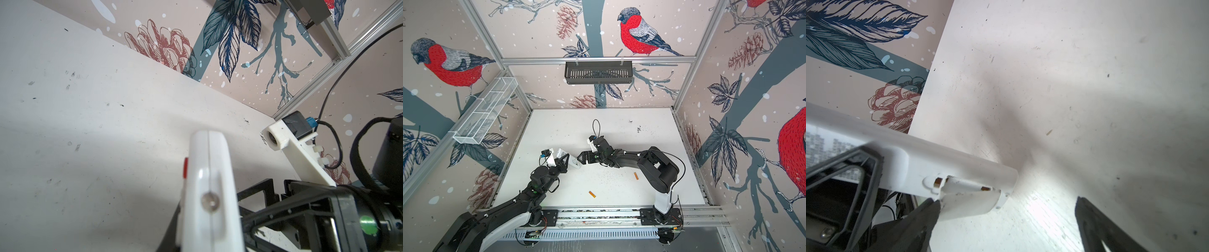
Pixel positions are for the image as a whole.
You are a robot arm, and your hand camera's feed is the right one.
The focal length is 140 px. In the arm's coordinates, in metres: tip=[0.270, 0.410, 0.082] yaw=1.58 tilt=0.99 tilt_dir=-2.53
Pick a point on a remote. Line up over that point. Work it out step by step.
Remote: at (940, 161)
Where the gripper would land: (1049, 192)
Offset right in the image ~ -0.043 m
Offset up in the image ~ 0.026 m
Image right, in the arm's axes = (cos(yaw), sin(yaw)) = (cos(1.58), sin(1.58)) = (-0.009, 1.000)
Image up, in the arm's axes = (-sin(yaw), cos(yaw)) = (-1.000, -0.009)
Move = offset right * image right + offset up * image up = -0.043 * (-0.009, 1.000) + 0.026 * (-1.000, -0.009) = (-0.026, -0.043) m
New position = tip + move = (0.270, 0.410) + (-0.026, -0.043) = (0.244, 0.367) m
Distance to move = sqrt((-0.026)**2 + (-0.043)**2) = 0.050 m
Already lined up (within 0.02 m)? 0.050 >= 0.02, so no
